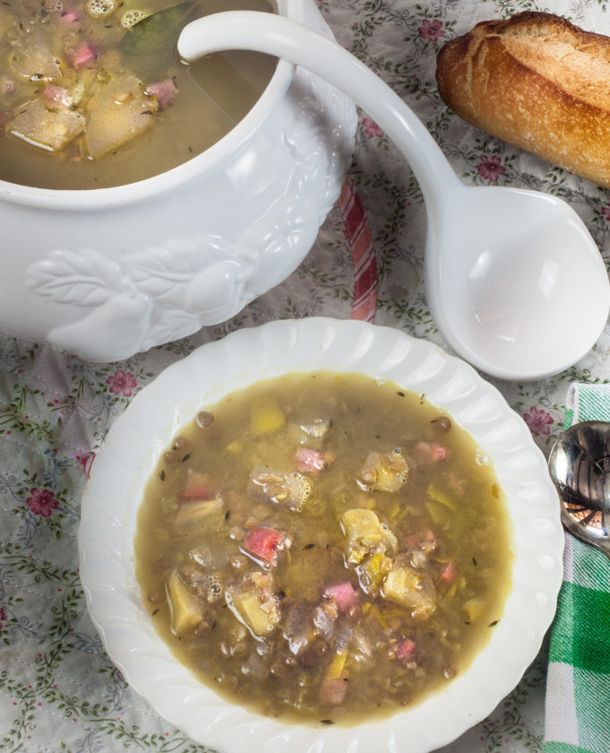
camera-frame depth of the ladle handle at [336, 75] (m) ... 0.547
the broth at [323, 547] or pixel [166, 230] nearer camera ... pixel [166, 230]
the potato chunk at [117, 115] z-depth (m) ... 0.548
